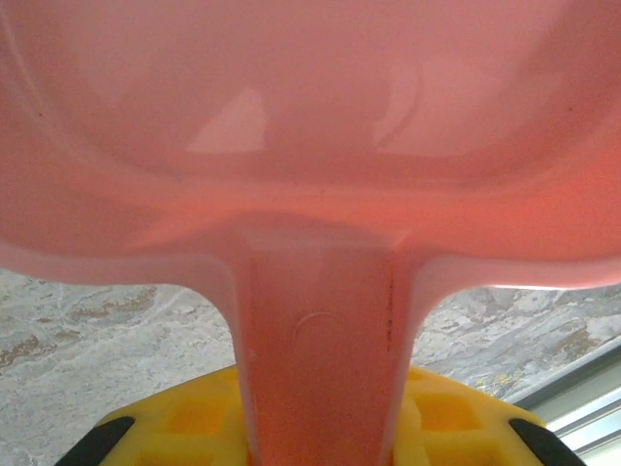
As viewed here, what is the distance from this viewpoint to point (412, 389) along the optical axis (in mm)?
70

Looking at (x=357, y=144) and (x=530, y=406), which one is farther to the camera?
(x=530, y=406)

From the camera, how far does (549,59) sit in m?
0.077

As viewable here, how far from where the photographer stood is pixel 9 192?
0.062m

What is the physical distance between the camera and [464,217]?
65mm

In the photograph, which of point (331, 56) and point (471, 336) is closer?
point (331, 56)

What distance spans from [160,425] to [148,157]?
0.171 ft

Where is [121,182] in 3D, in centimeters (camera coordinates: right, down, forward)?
(-3.8, -1.0, 7.7)

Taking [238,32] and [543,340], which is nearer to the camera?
[238,32]

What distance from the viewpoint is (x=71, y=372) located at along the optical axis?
6.19 inches

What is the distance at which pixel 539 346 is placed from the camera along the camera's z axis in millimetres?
162

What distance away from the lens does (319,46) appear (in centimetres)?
7.7

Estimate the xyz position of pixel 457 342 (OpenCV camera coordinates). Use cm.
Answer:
(6.1, 4.5, 15.8)

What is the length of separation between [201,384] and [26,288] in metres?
0.097

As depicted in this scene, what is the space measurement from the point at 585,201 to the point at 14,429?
237 mm

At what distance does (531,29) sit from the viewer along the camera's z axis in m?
0.077

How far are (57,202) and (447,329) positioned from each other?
0.138m

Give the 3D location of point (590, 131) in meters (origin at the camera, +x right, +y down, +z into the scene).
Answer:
(0.054, -0.020, 0.073)

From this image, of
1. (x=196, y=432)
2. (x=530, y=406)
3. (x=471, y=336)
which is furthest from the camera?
(x=530, y=406)

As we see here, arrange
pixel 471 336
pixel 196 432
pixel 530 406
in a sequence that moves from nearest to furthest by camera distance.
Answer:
pixel 196 432 → pixel 471 336 → pixel 530 406

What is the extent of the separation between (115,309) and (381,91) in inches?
4.65

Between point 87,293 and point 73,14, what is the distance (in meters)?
0.092

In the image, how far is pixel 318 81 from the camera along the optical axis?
0.260 feet
